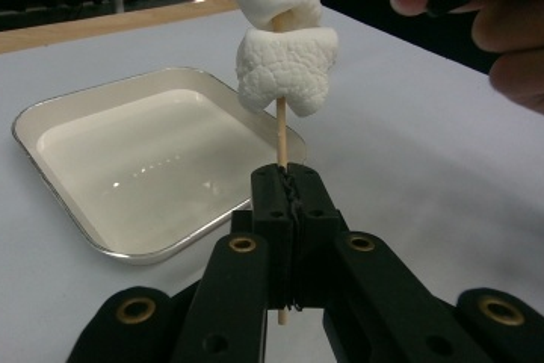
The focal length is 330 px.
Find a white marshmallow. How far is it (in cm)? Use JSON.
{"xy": [284, 59], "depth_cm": 10.7}
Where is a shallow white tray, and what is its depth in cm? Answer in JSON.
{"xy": [147, 145], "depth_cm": 23.1}
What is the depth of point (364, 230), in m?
0.206
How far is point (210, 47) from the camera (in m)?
0.357
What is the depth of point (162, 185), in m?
0.208
